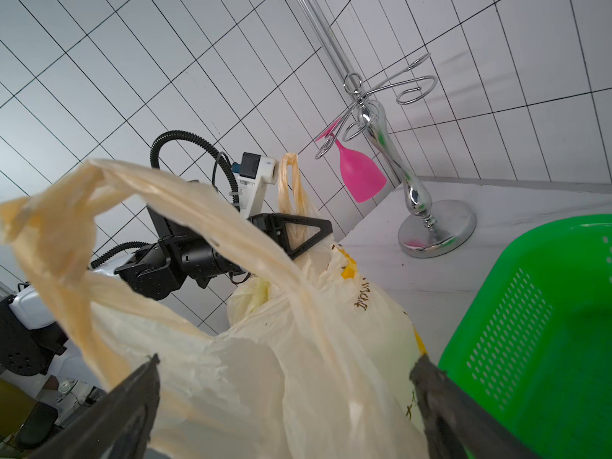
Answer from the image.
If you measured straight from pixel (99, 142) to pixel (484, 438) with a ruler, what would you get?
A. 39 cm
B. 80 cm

B.

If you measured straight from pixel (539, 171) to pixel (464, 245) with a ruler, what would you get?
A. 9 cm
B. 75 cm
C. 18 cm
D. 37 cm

C.

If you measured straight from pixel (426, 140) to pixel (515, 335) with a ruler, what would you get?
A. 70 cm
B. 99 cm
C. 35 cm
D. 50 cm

D.

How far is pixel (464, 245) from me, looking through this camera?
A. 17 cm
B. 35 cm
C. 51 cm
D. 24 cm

C.

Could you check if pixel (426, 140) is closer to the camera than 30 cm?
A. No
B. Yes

A.

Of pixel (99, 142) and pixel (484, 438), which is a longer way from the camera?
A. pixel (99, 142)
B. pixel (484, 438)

A.

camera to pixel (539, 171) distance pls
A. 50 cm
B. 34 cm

A.

